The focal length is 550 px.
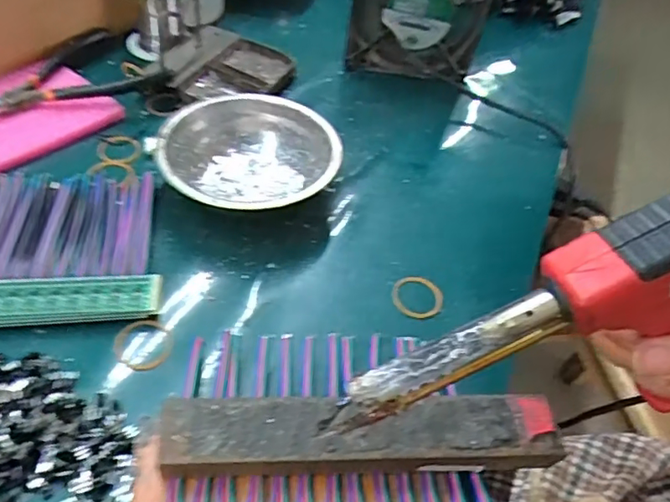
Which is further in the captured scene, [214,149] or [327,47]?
[327,47]

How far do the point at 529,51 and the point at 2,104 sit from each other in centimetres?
54.1

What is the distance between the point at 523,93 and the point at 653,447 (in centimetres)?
33.8

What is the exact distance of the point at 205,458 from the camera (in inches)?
9.42

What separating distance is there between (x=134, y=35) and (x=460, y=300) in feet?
1.346

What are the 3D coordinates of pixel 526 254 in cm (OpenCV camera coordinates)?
(13.5, 0.3, 40.6)

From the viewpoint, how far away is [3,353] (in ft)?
0.972

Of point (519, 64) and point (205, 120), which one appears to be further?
point (519, 64)

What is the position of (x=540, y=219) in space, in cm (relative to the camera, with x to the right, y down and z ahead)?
(15.4, -2.3, 43.2)

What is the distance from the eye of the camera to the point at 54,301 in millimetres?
310

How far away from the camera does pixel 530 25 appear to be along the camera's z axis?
0.678 meters

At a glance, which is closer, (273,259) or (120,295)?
(120,295)

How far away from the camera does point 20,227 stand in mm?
354

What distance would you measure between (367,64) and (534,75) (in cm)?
18.1

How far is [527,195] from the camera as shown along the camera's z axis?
44.8 centimetres

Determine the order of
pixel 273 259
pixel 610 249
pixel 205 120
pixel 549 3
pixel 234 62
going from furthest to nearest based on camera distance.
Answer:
pixel 549 3 → pixel 234 62 → pixel 205 120 → pixel 273 259 → pixel 610 249

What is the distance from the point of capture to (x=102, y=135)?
1.438ft

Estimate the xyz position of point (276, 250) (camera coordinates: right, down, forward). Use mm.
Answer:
(-41, 0, 377)

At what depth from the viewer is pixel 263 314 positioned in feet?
1.109

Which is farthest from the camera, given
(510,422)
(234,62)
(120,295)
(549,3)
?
(549,3)

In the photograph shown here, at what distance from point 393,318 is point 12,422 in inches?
8.76

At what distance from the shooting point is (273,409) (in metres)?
0.259

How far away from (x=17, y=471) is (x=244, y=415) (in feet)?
0.373
